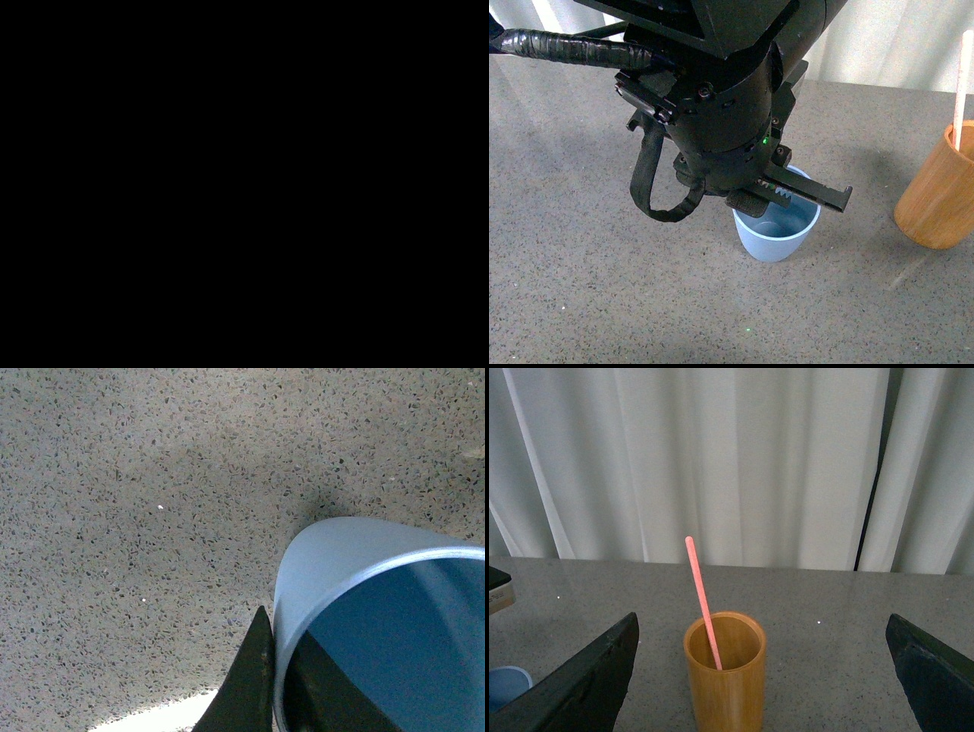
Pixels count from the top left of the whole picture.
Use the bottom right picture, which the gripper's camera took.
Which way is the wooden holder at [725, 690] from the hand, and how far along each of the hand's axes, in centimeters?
1.4cm left, then 16.9cm down, then 9.4cm forward
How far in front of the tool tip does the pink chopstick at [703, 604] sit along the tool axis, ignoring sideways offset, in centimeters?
roughly 16.4cm
